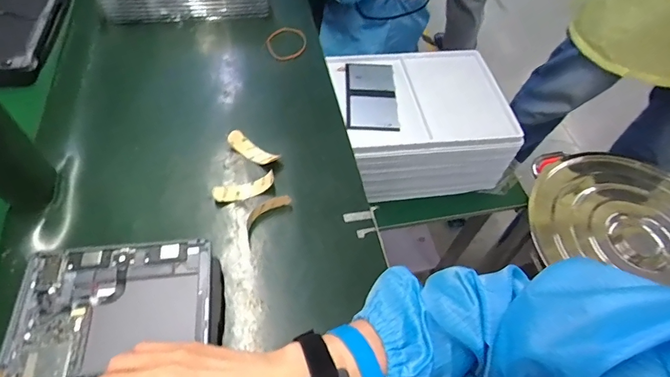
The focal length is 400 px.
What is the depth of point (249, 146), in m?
0.503
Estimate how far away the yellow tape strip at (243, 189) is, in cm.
48.0
